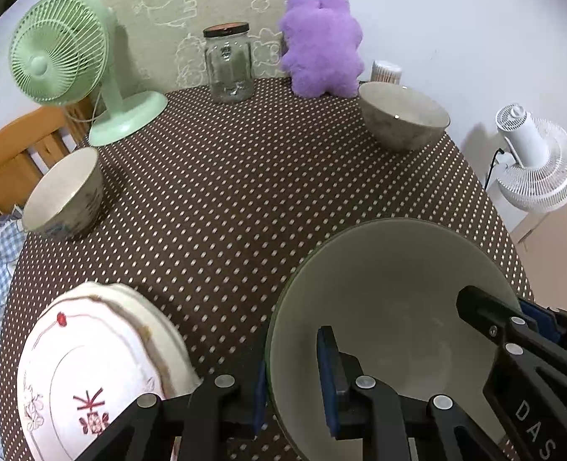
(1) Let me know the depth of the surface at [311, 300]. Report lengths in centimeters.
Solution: about 10.7 centimeters
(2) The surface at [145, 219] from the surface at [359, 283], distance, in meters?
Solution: about 0.234 meters
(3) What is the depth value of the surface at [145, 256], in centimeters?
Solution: about 22.7 centimeters
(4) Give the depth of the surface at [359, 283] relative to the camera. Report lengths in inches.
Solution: about 4.8 inches
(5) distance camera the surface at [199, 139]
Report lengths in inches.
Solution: about 13.2 inches
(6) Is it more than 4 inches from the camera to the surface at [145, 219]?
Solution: yes
